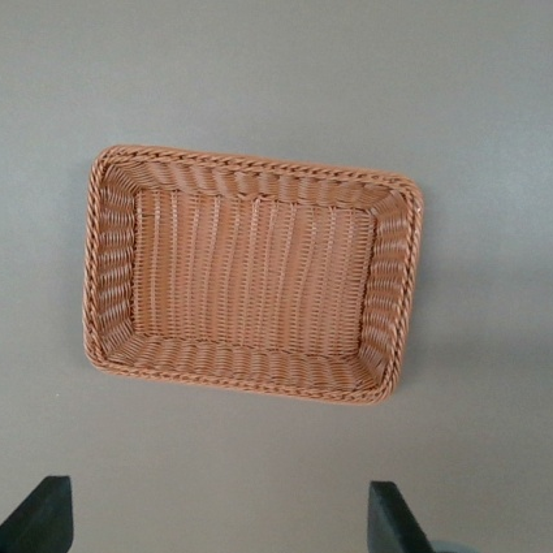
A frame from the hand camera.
**Question:** Along the approach axis, how far is the basket @ (243, 272) ahead of the jaws?
**Answer:** approx. 432 mm

